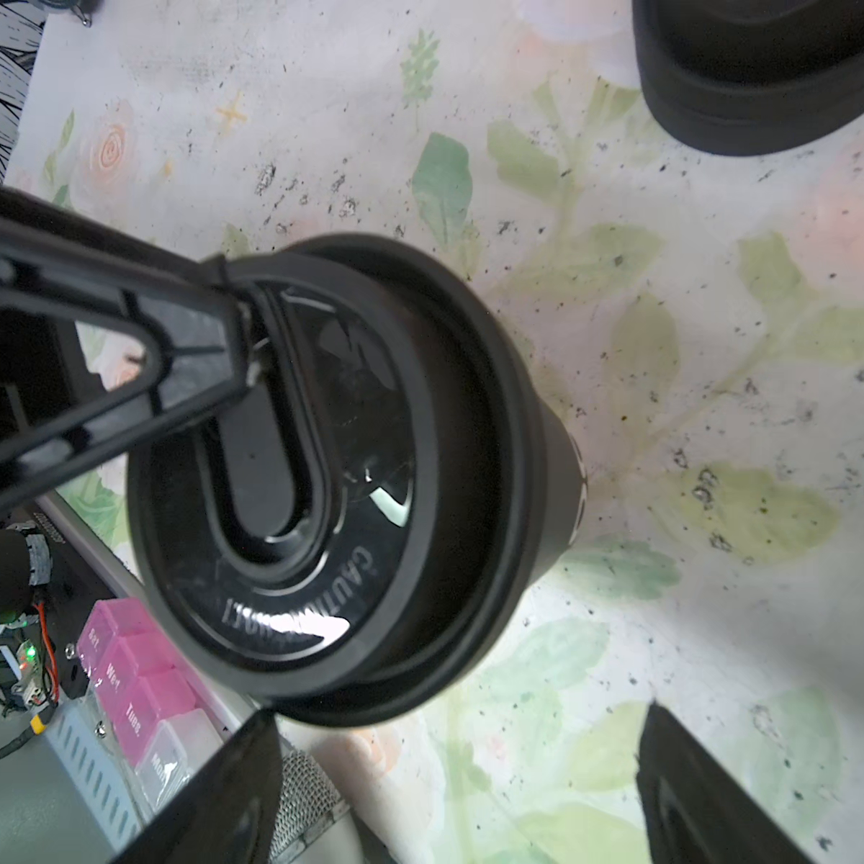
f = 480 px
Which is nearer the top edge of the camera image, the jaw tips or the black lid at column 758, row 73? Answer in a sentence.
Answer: The black lid at column 758, row 73 is nearer the top of the camera image than the jaw tips.
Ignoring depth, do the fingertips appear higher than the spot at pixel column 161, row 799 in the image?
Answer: Yes.
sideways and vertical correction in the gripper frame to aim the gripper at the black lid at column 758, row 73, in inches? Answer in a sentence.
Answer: In the gripper frame, pointing the fingers straight at the black lid at column 758, row 73 calls for a shift of 3.3 in to the right and 4.6 in up.
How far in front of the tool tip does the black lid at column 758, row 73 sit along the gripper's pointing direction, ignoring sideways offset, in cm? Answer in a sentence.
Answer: In the pointing direction, the distance still to close between the jaws and the black lid at column 758, row 73 is 10.9 cm.
